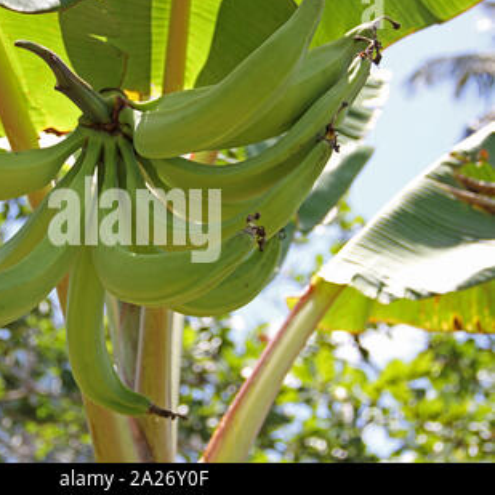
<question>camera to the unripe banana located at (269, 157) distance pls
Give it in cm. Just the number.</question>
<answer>115</answer>
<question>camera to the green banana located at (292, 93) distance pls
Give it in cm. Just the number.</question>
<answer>116</answer>
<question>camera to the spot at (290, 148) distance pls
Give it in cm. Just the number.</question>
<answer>114</answer>
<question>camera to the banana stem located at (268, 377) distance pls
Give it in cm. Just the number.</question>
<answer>173</answer>
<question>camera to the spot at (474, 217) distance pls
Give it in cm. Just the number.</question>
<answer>179</answer>
